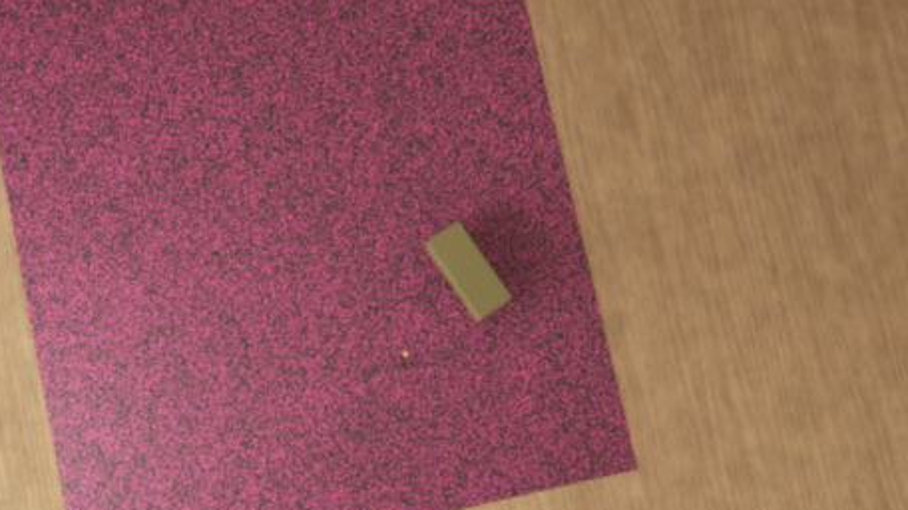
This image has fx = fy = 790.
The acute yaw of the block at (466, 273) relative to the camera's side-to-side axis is 55 degrees.
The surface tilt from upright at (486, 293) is 90 degrees.
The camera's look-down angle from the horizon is 83 degrees.
